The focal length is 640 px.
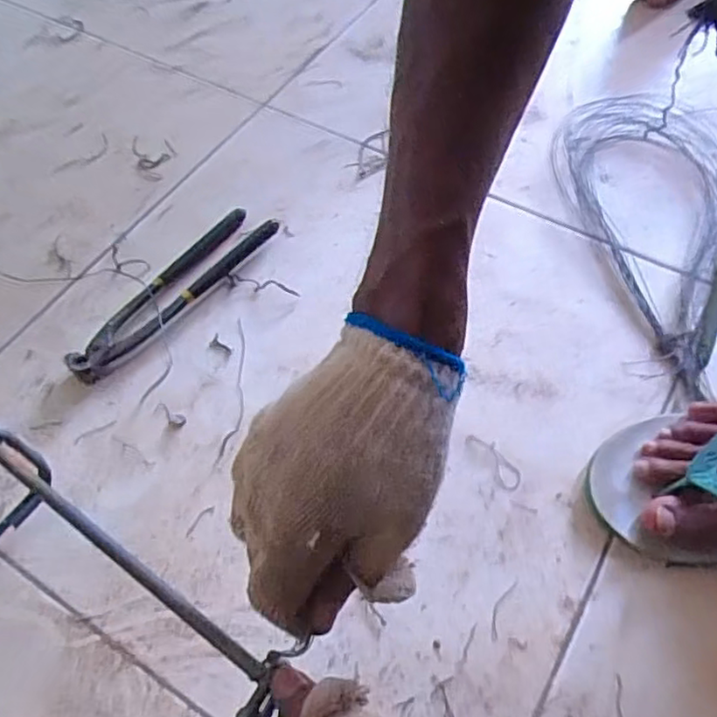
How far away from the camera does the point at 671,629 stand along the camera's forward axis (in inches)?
16.60

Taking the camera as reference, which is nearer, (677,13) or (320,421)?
(320,421)

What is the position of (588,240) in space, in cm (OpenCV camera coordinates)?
(21.6, -11.0, 59.7)

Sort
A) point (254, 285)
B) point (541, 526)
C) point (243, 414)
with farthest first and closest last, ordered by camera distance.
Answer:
point (254, 285) > point (243, 414) > point (541, 526)

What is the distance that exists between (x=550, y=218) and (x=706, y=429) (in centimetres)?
24.7

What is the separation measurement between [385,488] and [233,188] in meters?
0.43

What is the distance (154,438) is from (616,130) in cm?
54.6

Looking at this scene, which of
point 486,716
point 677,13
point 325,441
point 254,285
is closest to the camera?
point 325,441

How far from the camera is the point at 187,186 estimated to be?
62.0cm

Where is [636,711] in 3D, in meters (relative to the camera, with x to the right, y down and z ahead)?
(0.174, 0.220, 0.397)

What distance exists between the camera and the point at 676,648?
0.42 meters

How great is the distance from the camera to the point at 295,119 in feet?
2.21

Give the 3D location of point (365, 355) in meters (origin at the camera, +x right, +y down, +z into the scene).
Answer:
(0.003, -0.001, 0.287)

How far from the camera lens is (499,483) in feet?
1.56

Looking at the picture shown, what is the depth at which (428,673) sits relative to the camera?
0.41 metres

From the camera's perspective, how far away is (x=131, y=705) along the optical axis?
0.40 metres

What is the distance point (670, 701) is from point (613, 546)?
97 mm

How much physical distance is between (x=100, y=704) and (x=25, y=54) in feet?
2.19

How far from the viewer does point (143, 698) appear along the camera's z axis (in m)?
0.40

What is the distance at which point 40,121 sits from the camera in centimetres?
66.5

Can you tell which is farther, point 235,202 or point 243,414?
point 235,202

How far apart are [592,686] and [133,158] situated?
599 mm

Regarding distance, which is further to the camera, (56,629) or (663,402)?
(663,402)
